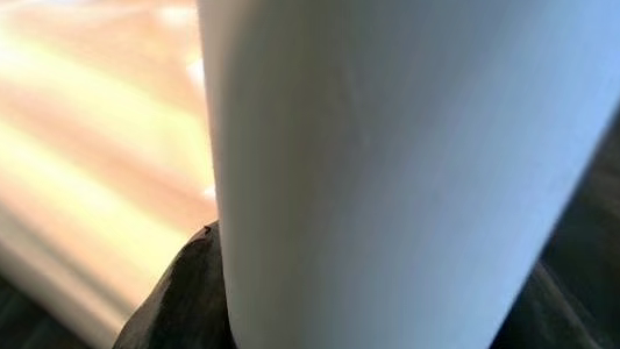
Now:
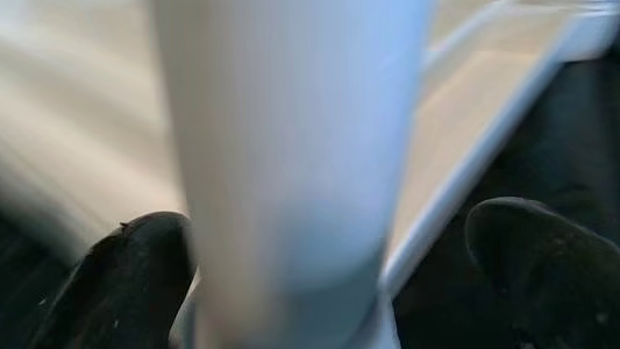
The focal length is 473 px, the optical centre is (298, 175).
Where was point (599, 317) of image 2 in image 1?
on the gripper
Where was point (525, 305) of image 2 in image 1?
on the gripper
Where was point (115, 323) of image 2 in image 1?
on the gripper
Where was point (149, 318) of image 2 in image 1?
on the gripper
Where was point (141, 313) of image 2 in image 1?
on the gripper
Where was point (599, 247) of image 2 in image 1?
on the gripper
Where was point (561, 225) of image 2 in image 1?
on the gripper
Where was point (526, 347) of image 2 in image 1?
on the gripper
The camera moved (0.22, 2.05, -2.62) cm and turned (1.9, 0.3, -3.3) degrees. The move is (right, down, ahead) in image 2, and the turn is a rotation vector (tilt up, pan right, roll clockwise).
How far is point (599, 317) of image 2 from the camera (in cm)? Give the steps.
Same point in image 1: it moves with the camera, so can't triangulate
Estimated depth ≈ 6.5 cm
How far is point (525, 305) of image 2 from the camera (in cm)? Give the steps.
Same point in image 1: it moves with the camera, so can't triangulate
Estimated depth ≈ 8.0 cm
